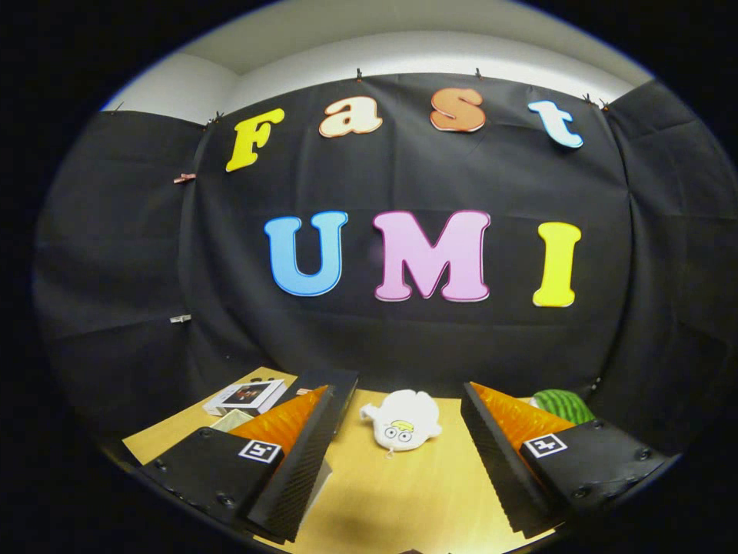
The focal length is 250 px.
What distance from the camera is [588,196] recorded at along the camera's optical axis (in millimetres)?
600

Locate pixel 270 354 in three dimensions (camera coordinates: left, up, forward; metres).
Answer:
(0.427, -0.365, 0.967)

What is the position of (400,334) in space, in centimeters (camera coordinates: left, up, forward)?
(-10.4, -21.9, 81.5)

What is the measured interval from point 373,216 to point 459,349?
578mm

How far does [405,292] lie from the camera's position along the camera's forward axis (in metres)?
0.798

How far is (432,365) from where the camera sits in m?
0.797

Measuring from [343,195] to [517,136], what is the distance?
0.672 m

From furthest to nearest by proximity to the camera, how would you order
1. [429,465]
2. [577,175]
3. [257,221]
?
[257,221] → [577,175] → [429,465]

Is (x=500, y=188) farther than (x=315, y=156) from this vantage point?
No

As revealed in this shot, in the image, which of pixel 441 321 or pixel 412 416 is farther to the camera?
pixel 441 321

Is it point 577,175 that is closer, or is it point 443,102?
point 577,175

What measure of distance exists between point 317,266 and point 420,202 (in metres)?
0.426

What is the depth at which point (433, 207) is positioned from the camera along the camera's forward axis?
0.748 meters

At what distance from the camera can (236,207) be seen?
3.062 feet

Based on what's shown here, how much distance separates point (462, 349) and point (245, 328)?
0.878m

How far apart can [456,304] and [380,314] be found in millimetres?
253

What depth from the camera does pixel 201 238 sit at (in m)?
0.973

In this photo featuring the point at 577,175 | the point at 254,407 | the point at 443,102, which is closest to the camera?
the point at 254,407

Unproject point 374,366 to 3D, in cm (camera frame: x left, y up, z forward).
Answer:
(-1.4, -36.7, 85.3)

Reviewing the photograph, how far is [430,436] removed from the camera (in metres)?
0.454

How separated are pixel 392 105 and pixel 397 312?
2.879ft

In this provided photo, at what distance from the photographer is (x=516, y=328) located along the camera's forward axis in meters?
0.717

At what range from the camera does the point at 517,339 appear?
0.718 meters
